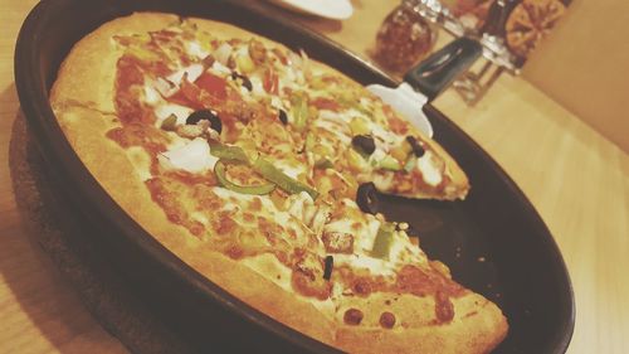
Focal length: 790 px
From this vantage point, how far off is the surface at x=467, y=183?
around 542 mm

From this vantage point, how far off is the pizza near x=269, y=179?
around 435 mm

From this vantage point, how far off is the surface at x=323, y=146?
around 504 mm

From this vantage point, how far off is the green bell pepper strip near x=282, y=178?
around 437 mm

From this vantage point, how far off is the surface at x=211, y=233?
around 380 mm

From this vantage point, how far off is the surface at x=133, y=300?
around 356 mm

